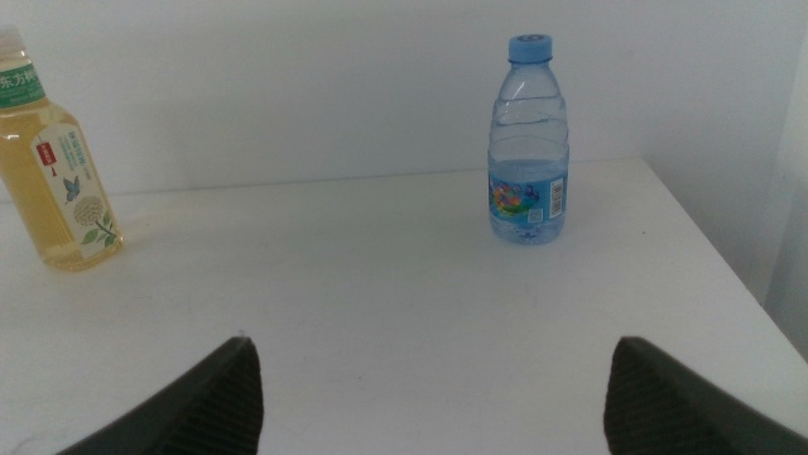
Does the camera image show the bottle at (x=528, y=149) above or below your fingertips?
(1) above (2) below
1
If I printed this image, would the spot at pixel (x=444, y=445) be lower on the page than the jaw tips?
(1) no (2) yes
2
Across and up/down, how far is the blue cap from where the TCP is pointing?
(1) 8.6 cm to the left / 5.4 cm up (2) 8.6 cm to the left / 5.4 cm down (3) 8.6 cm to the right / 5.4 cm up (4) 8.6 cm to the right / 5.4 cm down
3
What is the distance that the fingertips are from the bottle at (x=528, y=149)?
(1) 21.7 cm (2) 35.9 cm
2
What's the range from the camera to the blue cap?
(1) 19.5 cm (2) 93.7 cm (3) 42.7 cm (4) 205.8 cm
3
